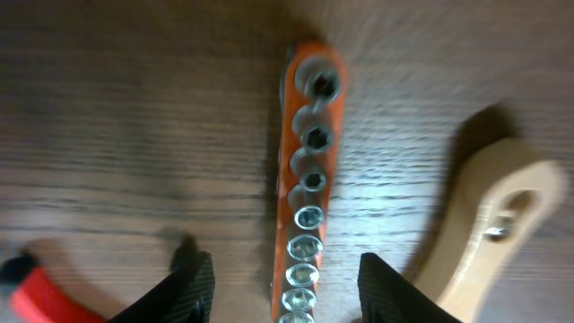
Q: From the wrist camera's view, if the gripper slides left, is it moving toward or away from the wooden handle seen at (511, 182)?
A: away from
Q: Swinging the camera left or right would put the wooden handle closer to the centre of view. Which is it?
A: right
